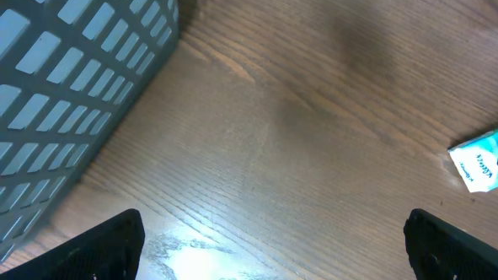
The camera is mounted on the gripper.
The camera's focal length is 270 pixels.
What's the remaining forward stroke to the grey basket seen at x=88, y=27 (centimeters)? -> 11.7 centimetres along the approach axis.
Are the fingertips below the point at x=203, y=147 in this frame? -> Yes.
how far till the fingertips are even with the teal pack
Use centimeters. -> 18.7 centimetres.
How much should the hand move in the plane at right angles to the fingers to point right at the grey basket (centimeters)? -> You'd go 11.9 centimetres left and 5.4 centimetres up.
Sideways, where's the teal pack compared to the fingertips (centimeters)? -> Roughly 22.6 centimetres right for the teal pack.
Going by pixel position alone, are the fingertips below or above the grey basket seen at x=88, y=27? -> In the shot, the fingertips are below the grey basket seen at x=88, y=27.
